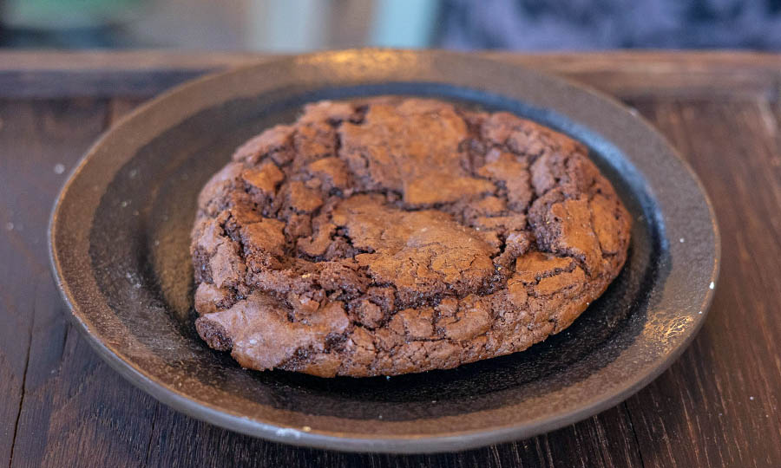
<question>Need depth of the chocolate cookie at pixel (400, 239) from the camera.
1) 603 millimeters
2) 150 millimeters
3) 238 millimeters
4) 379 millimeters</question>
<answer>3</answer>
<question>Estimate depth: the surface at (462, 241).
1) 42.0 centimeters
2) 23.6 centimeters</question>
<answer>2</answer>
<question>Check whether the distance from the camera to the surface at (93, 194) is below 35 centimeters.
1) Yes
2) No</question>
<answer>1</answer>
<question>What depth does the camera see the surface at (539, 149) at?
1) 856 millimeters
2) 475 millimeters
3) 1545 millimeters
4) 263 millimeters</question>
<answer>4</answer>
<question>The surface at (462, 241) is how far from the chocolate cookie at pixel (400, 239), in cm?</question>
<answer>1.5 centimeters</answer>
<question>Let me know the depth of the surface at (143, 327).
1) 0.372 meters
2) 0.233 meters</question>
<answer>2</answer>
